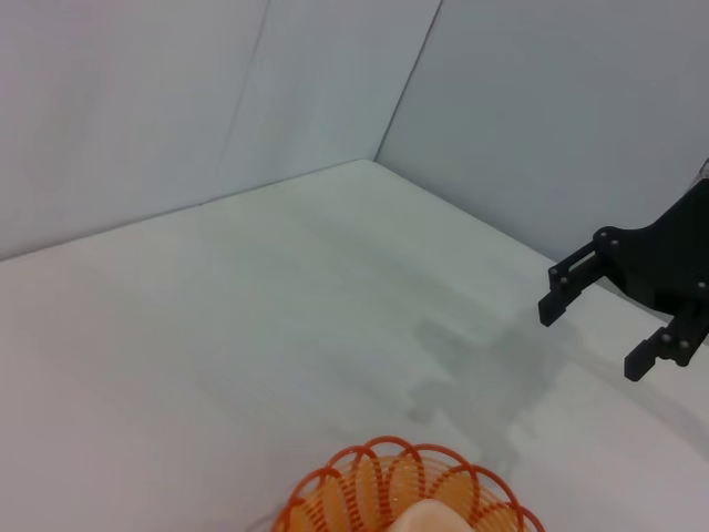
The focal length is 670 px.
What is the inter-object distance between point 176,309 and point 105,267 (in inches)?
2.60

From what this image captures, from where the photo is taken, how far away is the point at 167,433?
1.322 ft

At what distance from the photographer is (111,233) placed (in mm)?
561

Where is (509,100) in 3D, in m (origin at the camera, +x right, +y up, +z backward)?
(0.207, 0.216, -0.870)

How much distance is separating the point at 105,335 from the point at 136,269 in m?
0.088

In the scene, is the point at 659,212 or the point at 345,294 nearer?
the point at 345,294

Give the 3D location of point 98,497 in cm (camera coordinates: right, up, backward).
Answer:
(-12.8, -11.7, -35.0)

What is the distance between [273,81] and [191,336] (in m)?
0.276

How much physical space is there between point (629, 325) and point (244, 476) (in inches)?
22.80

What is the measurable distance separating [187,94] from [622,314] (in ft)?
1.903

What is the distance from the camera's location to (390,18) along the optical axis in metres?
0.772

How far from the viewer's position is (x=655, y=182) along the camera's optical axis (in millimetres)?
812

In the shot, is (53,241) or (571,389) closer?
(53,241)

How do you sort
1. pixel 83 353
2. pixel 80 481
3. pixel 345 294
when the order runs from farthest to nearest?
pixel 345 294
pixel 83 353
pixel 80 481

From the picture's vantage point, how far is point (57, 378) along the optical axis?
1.335 ft

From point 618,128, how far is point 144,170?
562 millimetres

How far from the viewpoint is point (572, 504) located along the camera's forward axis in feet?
1.603

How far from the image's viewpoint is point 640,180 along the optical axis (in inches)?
32.27

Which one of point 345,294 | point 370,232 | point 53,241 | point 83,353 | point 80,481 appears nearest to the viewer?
point 80,481

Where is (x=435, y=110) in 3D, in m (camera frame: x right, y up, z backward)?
(0.121, 0.217, -0.924)

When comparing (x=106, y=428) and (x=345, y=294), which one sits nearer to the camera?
(x=106, y=428)

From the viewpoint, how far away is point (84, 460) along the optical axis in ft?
1.202

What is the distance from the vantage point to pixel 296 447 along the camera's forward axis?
43.3cm
